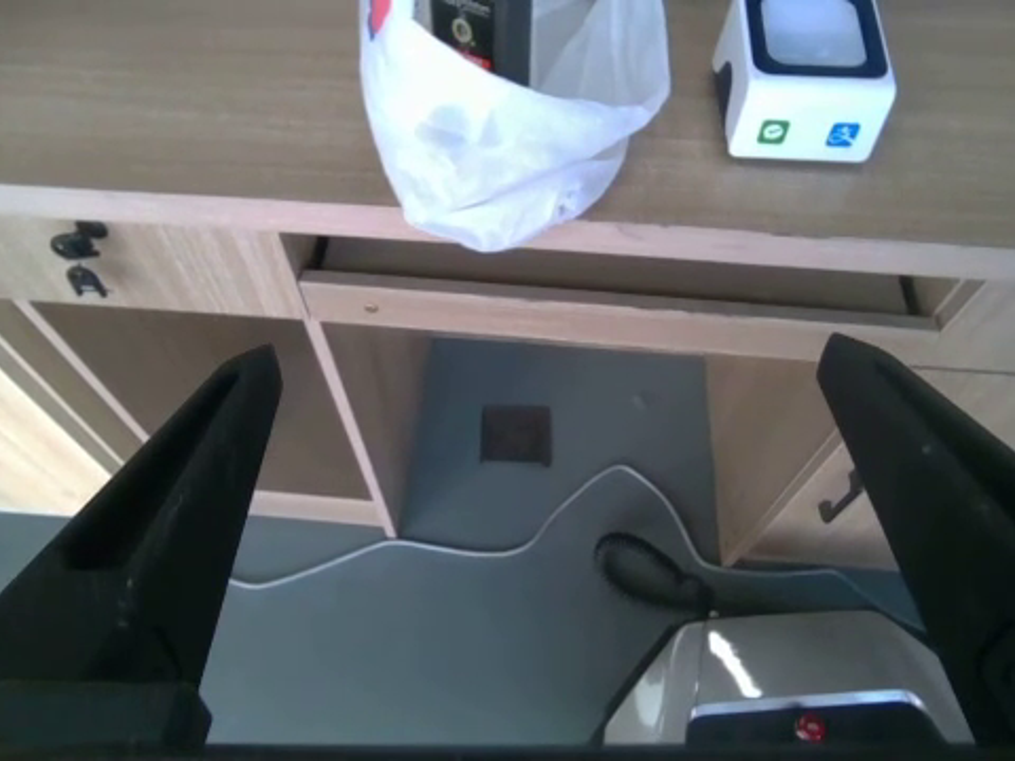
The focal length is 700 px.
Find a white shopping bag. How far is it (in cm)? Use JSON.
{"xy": [493, 127], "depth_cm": 37.7}
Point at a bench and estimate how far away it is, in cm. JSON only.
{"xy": [123, 127], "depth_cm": 51.0}
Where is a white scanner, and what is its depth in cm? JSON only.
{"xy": [810, 77], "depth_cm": 44.1}
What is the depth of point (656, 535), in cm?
106.8
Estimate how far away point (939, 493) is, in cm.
9.6
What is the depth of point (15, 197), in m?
0.48
